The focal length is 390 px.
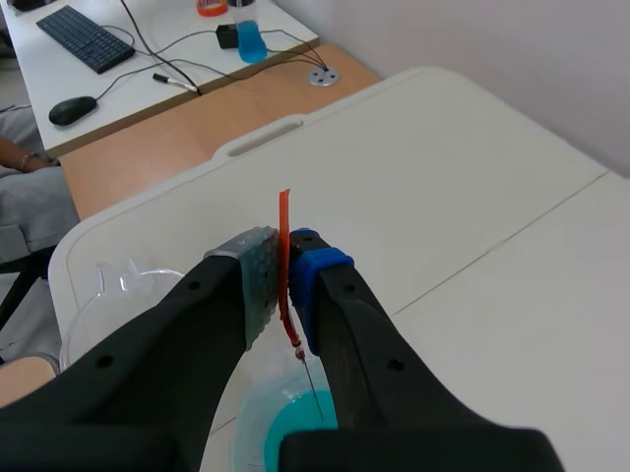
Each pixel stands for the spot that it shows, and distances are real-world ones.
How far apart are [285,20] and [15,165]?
82.3 centimetres

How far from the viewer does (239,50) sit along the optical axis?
929mm

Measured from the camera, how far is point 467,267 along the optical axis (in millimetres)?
351

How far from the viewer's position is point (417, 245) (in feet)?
1.212

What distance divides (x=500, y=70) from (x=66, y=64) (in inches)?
40.79

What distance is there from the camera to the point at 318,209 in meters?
0.402

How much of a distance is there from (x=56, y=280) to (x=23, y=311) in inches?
52.55

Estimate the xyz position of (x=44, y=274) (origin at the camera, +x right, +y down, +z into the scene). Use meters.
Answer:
(-0.948, 0.141, 1.305)

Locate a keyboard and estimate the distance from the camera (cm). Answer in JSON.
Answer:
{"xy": [83, 37], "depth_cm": 102.8}

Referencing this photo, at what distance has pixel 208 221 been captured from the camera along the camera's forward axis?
402 mm

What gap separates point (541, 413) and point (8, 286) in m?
1.726

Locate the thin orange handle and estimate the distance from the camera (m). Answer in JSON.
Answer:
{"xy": [283, 246], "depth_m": 0.123}

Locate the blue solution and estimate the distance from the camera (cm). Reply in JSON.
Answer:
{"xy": [298, 415], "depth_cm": 26.6}

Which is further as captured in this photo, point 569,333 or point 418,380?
point 569,333

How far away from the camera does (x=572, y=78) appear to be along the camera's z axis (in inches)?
20.33

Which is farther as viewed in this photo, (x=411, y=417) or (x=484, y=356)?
(x=484, y=356)

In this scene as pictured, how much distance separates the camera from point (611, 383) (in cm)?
28.6

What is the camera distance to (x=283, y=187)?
0.422 metres

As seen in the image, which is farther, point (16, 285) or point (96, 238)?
point (16, 285)

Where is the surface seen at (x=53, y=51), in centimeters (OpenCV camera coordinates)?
(-72.4, -49.4, 102.8)

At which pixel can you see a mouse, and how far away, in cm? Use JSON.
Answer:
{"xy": [73, 108], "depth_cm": 84.1}
